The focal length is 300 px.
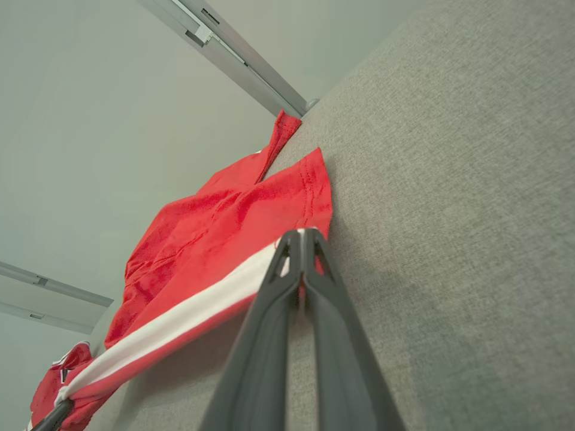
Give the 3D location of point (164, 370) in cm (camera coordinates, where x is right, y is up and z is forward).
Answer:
(-10.4, -13.1, 24.9)

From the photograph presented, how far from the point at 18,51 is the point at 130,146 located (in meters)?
0.242

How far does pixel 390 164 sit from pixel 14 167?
848 mm

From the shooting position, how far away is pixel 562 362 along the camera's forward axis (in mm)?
82

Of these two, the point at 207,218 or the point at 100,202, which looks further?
the point at 100,202

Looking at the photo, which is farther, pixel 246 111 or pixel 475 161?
pixel 246 111

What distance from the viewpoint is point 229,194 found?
0.976 ft

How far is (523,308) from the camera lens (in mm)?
95

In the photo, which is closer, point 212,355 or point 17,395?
point 212,355

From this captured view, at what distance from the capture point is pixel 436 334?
4.35 inches

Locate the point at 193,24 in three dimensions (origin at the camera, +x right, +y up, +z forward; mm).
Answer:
(-163, 333, 505)

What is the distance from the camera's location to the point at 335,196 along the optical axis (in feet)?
0.623

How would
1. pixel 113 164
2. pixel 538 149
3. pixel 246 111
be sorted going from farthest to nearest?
pixel 113 164 → pixel 246 111 → pixel 538 149

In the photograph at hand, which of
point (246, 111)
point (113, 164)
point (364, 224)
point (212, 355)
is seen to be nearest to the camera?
point (364, 224)

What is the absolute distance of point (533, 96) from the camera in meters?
0.125

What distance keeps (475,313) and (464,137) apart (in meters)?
0.084

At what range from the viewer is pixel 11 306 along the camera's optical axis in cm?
87.6

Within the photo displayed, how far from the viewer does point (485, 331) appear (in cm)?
10.0

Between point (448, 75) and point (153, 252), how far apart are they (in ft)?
1.100

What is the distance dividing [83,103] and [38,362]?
790 millimetres

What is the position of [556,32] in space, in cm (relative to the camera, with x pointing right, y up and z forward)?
(12.8, 8.7, 13.1)

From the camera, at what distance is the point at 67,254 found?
88.6 centimetres

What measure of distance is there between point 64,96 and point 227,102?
0.315 metres
